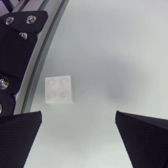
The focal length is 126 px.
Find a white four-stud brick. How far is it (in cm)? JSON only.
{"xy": [58, 89], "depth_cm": 14.5}
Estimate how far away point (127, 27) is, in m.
0.186
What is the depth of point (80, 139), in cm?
14.6
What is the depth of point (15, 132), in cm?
6.3
